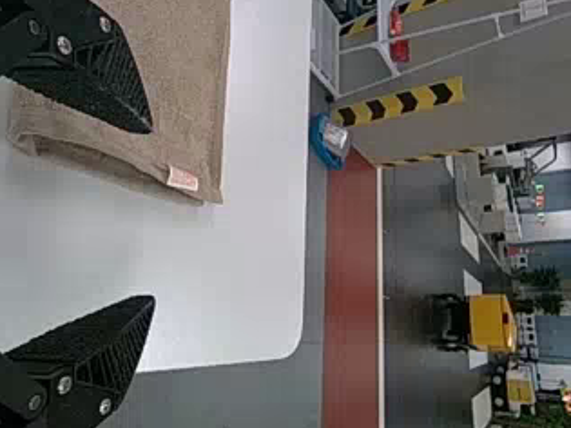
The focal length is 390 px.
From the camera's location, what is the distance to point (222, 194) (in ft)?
1.22

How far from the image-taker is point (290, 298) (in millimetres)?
444

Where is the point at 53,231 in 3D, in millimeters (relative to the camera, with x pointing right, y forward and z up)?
(-140, 242, -10)

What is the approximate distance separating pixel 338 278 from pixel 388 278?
935 millimetres

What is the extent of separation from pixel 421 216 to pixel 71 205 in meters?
4.25

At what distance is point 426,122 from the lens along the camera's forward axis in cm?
235.5

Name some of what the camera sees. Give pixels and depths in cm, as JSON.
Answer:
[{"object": "yellow-and-black striped post", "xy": [401, 104], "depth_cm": 221.9}, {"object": "yellow vehicle", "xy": [492, 323], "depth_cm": 395.0}, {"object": "towel", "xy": [183, 69], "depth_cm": 32.9}, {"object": "small pale tag", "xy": [183, 180], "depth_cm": 29.4}, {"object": "rack", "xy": [325, 42], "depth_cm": 235.4}, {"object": "blue bin", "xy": [319, 144], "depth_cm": 221.1}]

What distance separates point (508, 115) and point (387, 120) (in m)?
0.69

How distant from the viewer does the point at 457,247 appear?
5.76 metres

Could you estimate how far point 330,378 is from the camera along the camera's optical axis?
7.050 ft

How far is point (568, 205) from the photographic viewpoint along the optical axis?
11.48 metres

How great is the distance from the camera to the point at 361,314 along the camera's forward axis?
2.60m

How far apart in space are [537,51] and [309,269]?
1559 mm

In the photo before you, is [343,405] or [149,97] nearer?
[149,97]

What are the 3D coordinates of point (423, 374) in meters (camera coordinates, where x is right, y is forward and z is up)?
(1.292, 3.623, -1.502)

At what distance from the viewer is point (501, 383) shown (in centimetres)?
702.1

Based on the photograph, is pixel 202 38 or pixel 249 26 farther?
pixel 249 26

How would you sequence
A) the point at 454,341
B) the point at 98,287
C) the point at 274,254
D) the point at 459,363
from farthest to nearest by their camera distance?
the point at 459,363 → the point at 454,341 → the point at 274,254 → the point at 98,287
